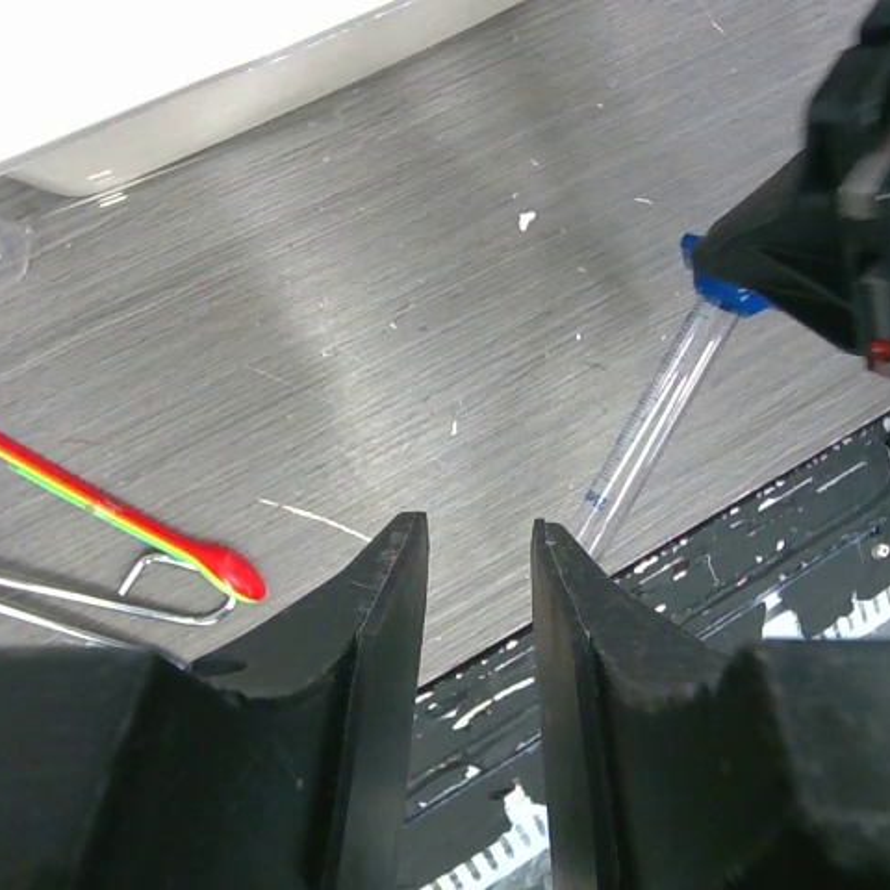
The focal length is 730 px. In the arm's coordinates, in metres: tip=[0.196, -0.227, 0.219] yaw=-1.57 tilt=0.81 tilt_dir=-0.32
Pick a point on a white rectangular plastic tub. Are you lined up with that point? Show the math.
White rectangular plastic tub: pixel (84, 110)
Spot straight below the gripper: (342, 430)
Offset right in the image ~ -0.073 m
Offset up in the image ~ 0.082 m
Image right, in the arm's axes = (cos(yaw), sin(yaw)) = (cos(-1.57), sin(-1.57)) = (0.001, -1.000)
Image up, in the arm's axes = (-sin(yaw), cos(yaw)) = (1.000, 0.001)
Move = offset right * image right + offset up * image up = -0.073 * (0.001, -1.000) + 0.082 * (1.000, 0.001) = (0.082, 0.073) m
Target = tip + move = (0.196, -0.227) + (0.082, 0.073) = (0.278, -0.154) m
Length of the move = sqrt(0.082**2 + 0.073**2) = 0.110 m
Lined up (within 0.02 m)? 0.110 >= 0.02, so no
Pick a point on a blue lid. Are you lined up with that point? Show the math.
Blue lid: pixel (738, 301)
Spot straight below the gripper: (342, 430)
Offset right in the image ~ 0.149 m
Offset up in the image ~ 0.059 m
Image right, in the arm's axes = (cos(yaw), sin(yaw)) = (cos(-1.57), sin(-1.57)) = (0.001, -1.000)
Image up, in the arm's axes = (-sin(yaw), cos(yaw)) = (1.000, 0.001)
Move = offset right * image right + offset up * image up = 0.149 * (0.001, -1.000) + 0.059 * (1.000, 0.001) = (0.059, -0.149) m
Target = tip + move = (0.196, -0.227) + (0.059, -0.149) = (0.255, -0.376) m
Length of the move = sqrt(0.059**2 + (-0.149)**2) = 0.160 m
Lined up (within 0.02 m)? 0.160 >= 0.02, so no
